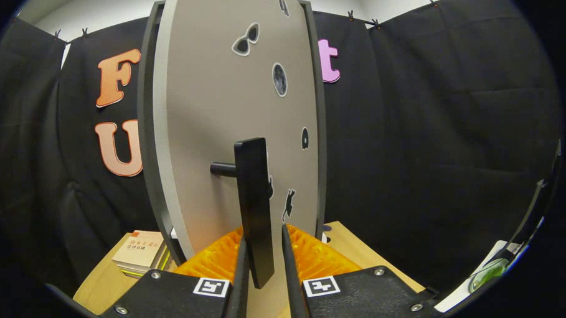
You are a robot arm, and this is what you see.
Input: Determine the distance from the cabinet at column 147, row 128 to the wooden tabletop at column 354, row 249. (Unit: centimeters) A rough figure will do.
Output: 75
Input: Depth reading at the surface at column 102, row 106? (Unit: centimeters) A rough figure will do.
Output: 59
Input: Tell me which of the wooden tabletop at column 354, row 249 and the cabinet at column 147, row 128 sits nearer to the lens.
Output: cabinet
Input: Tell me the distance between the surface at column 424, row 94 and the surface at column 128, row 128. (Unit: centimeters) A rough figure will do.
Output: 130
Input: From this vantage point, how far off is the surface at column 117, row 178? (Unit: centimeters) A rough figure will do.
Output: 69
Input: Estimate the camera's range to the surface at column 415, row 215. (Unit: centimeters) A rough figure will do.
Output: 83
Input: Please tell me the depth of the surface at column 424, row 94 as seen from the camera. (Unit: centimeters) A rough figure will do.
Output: 73
